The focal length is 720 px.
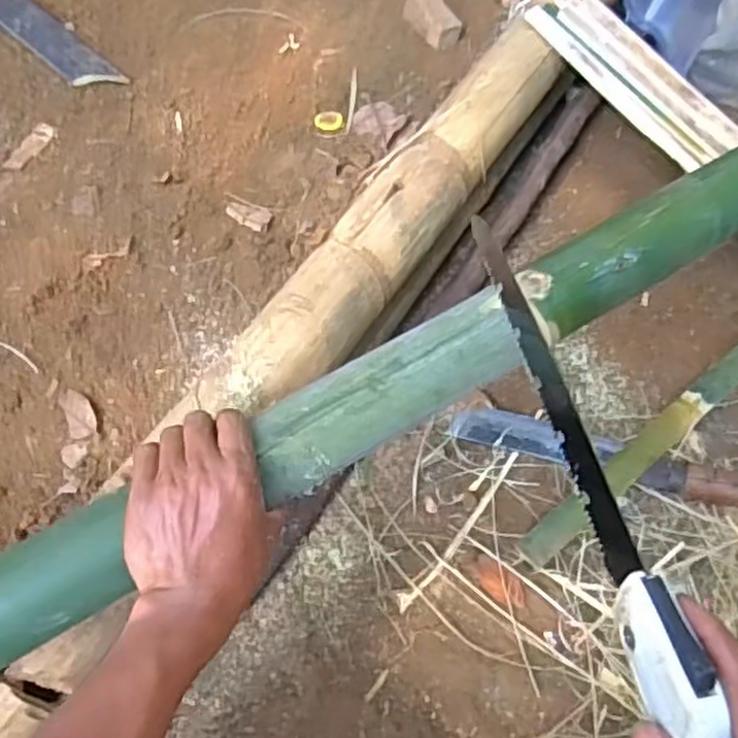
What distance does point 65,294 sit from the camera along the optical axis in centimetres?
65.3

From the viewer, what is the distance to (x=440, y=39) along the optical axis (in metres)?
0.81

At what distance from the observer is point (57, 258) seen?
0.67m

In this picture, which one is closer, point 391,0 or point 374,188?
point 374,188

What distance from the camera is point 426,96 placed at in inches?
30.92

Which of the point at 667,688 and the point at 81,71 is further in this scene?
the point at 81,71

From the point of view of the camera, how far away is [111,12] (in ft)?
2.83

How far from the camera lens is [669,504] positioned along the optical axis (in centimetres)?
67.4

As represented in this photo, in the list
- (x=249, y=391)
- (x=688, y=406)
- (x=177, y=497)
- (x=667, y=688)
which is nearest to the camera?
(x=667, y=688)

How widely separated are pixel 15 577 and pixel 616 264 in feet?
1.49

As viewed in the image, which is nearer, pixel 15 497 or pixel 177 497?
pixel 177 497

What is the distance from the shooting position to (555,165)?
84.6cm

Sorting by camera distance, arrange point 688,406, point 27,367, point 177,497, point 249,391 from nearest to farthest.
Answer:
point 177,497 < point 249,391 < point 27,367 < point 688,406

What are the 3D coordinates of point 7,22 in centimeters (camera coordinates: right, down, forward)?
(-40.6, -38.9, 83.7)

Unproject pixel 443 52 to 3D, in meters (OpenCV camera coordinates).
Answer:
(0.084, -0.353, 0.822)

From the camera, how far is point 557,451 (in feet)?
2.29

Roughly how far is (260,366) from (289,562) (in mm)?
193

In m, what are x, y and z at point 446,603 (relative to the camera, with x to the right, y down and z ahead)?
(0.071, 0.213, 0.639)

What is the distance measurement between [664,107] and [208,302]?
0.52 m

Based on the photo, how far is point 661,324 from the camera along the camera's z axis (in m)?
0.78

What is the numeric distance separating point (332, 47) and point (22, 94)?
342 millimetres

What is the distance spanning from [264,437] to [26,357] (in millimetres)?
288

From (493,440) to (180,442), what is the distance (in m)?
0.36
